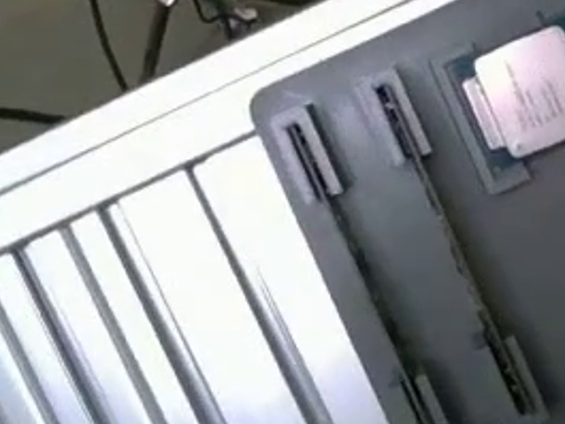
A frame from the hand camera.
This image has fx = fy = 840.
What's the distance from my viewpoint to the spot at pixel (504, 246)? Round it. 0.33 meters
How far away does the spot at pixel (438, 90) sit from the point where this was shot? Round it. 0.32 meters
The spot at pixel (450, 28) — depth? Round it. 0.32 meters
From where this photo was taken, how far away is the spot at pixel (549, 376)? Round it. 0.33 meters
